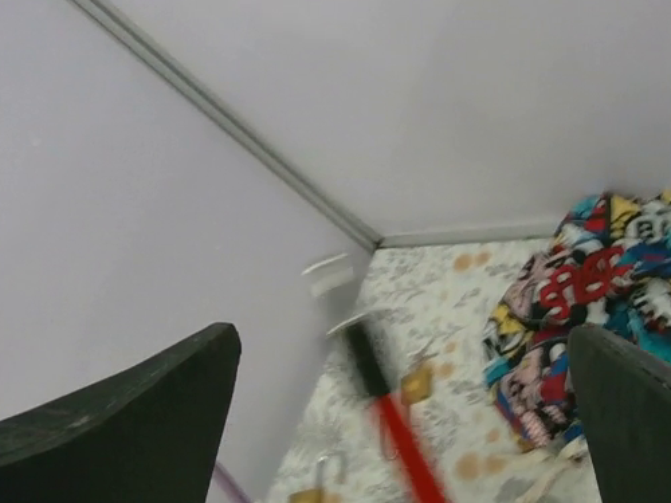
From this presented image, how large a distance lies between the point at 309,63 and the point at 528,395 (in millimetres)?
528

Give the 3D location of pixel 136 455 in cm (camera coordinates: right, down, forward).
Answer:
(-3.2, 3.3, 9.7)

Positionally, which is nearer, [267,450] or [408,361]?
[408,361]

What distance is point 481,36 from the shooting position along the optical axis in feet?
2.12

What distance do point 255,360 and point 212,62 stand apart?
1.657 ft

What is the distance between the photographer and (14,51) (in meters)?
0.84

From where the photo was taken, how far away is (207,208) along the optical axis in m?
1.01

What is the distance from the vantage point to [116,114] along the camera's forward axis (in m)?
0.92

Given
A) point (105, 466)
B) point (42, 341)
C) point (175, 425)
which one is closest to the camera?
point (105, 466)

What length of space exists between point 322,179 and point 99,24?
0.42m

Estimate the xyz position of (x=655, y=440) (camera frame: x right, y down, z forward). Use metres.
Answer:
(0.054, 0.032, 0.091)

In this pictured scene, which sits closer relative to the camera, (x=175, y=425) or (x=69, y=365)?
(x=175, y=425)

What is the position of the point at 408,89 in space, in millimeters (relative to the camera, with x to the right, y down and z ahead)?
(100, -218, 777)

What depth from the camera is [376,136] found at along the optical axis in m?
0.90

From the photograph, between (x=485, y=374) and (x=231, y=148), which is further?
(x=231, y=148)

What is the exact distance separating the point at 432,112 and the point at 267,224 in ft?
1.35

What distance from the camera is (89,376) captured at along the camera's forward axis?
88.8 centimetres

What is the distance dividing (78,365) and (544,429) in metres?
0.65

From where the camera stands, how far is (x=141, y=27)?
2.993 feet

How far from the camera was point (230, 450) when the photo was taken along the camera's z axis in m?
1.02

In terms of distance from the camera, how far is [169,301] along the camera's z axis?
967mm

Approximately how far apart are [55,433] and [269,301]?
3.296 feet

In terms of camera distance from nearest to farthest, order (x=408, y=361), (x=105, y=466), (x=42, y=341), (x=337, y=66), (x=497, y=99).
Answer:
(x=105, y=466)
(x=497, y=99)
(x=337, y=66)
(x=42, y=341)
(x=408, y=361)
